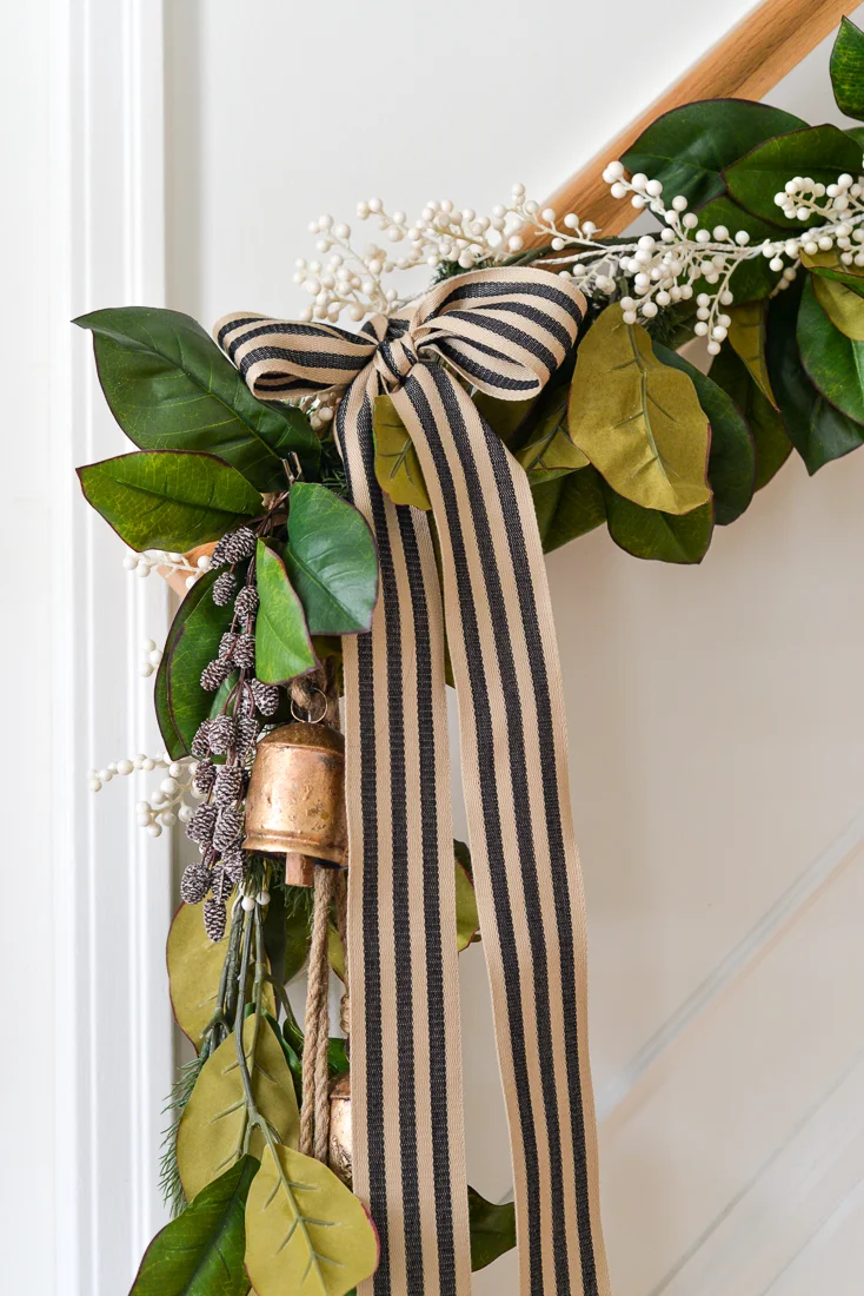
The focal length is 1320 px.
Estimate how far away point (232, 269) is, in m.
0.87
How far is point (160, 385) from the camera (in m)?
0.71
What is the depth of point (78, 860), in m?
0.83
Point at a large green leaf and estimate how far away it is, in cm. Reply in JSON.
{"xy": [192, 394], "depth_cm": 71.6}
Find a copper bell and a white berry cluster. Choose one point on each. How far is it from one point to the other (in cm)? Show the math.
Copper bell: pixel (298, 799), depth ≈ 66.4 cm
White berry cluster: pixel (163, 795), depth ≈ 79.6 cm
Gap in the image plane ≈ 9.6 cm
Depth gap = 79.6 − 66.4 = 13.2 cm
Distance = √(gap in the image plane² + depth gap²) = √(9.6² + 13.2²) = 16.3 cm
